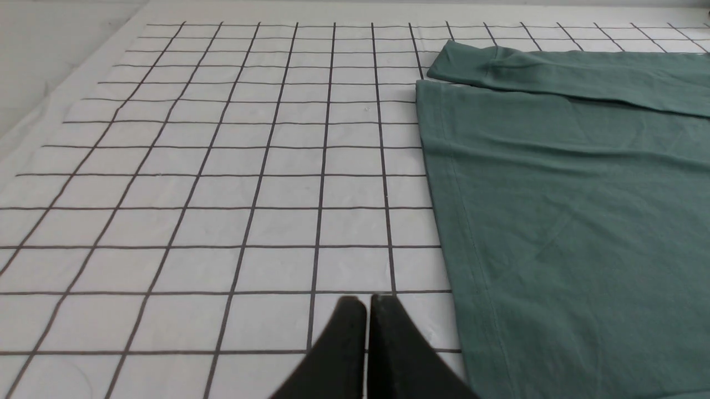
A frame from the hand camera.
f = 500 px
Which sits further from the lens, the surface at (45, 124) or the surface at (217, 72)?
the surface at (217, 72)

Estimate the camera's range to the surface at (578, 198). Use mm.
approximately 367mm

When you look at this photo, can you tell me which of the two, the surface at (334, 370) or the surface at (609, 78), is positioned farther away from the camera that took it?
the surface at (609, 78)

